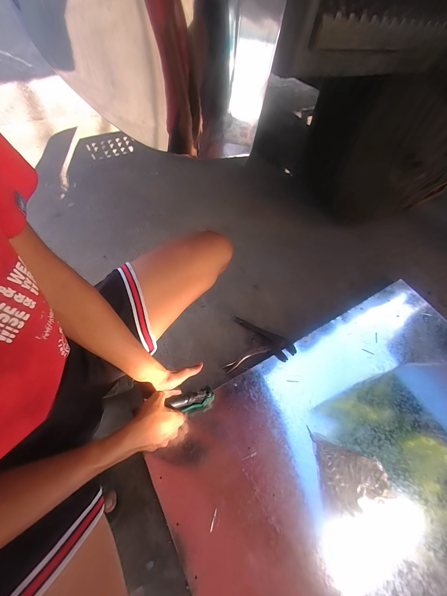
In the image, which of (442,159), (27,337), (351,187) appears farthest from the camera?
(351,187)

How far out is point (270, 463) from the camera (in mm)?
555

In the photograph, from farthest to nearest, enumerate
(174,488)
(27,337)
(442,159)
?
(442,159), (174,488), (27,337)

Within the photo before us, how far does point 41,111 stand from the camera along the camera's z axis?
125.0 centimetres

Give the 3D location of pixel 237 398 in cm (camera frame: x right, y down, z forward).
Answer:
(3.7, 26.6, 62.5)

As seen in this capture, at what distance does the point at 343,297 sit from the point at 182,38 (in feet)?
2.567

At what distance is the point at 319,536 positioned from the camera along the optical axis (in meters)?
0.493

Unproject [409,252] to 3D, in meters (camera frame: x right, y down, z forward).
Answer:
(0.746, -0.181, 0.948)

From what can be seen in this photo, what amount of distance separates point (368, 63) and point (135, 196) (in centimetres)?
91.9

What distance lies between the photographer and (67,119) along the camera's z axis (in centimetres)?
131.2

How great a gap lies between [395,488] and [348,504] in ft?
0.425

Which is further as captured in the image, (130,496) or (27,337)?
(130,496)

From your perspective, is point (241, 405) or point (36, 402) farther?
point (241, 405)

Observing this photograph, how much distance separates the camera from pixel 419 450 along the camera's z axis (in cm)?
58.4

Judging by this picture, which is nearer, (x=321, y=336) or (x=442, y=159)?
(x=321, y=336)

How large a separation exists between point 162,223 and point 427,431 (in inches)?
41.72

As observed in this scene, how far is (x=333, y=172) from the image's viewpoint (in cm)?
117.8

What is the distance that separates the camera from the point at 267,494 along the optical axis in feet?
1.723

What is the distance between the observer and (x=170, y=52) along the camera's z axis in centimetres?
30.8

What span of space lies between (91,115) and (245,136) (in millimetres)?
1169

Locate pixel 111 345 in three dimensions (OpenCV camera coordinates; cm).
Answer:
(-18.0, 7.6, 37.9)

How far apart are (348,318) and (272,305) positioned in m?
0.247

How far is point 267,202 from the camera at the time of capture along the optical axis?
1355 millimetres
